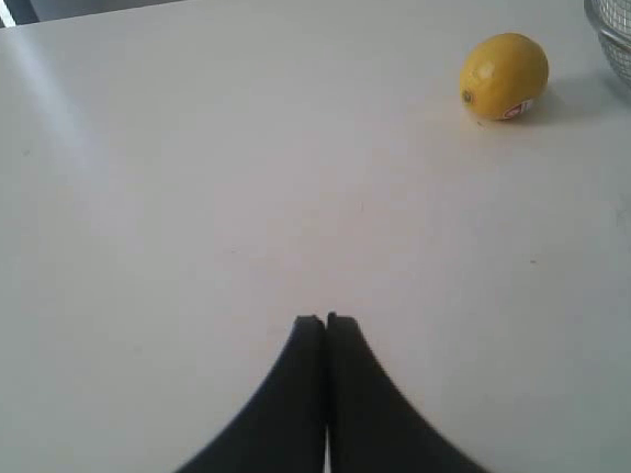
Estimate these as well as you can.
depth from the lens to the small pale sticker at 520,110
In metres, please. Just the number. 0.379
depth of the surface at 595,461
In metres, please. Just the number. 0.218
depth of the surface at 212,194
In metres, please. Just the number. 0.370
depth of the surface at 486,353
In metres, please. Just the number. 0.258
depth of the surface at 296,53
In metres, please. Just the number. 0.517
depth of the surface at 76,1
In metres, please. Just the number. 1.026
